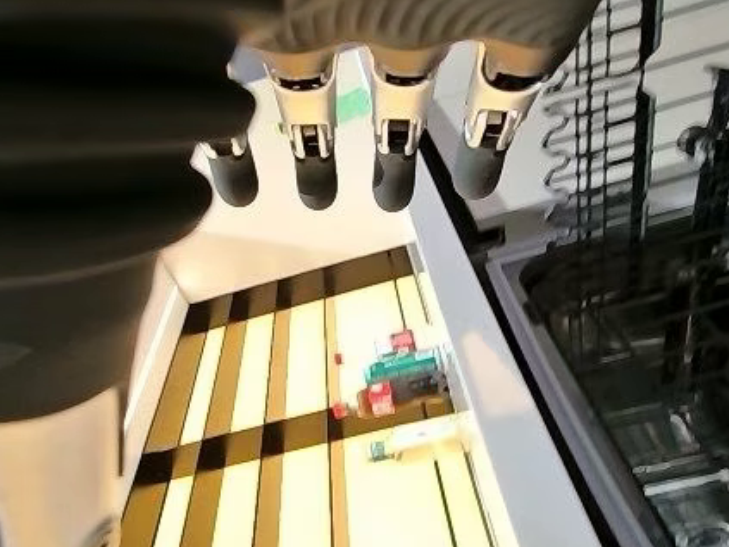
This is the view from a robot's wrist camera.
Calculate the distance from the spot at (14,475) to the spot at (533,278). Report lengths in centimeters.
~56.5 cm
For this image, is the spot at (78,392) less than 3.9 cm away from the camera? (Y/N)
N
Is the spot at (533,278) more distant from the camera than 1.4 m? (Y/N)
N
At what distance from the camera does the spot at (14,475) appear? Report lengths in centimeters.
~6.2 cm
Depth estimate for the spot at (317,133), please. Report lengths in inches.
~6.3 in
